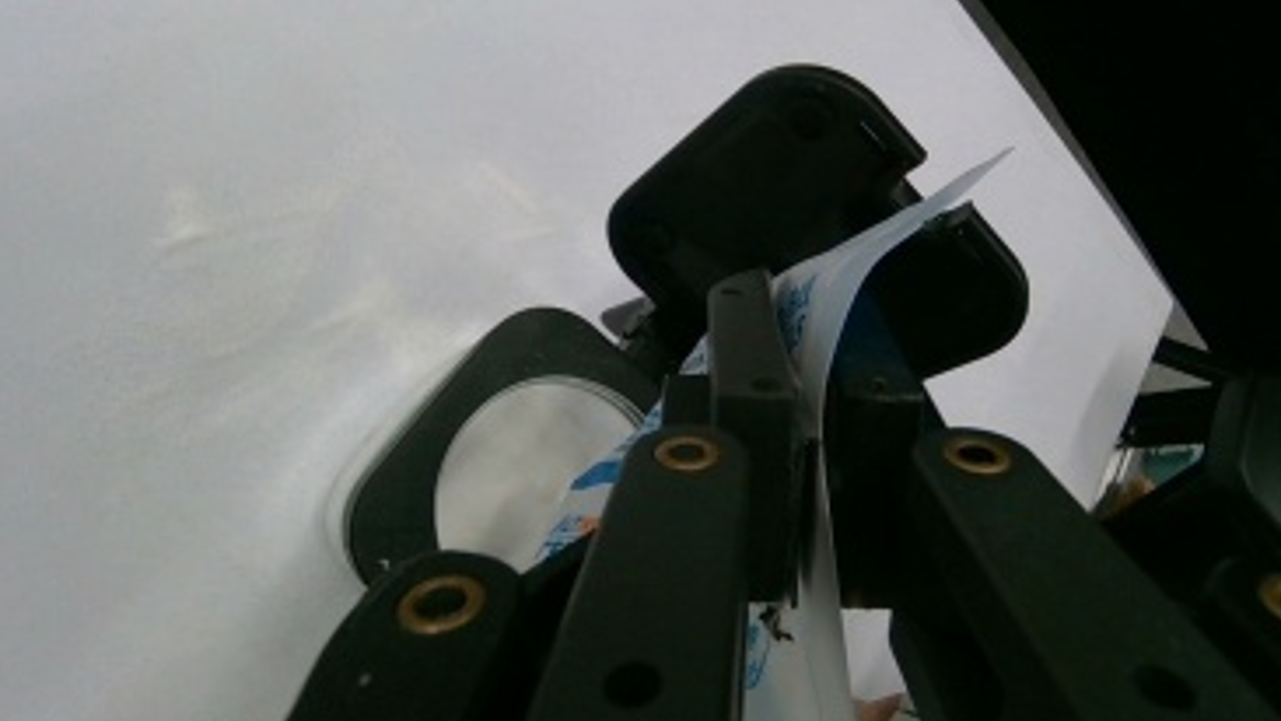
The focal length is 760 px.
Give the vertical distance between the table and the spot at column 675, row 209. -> ~11.4 cm
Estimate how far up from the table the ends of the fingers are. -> ~15.8 cm
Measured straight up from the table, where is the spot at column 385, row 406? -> ~0.0 cm
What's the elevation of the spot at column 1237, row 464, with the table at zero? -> ~5.6 cm
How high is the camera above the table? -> ~24.8 cm
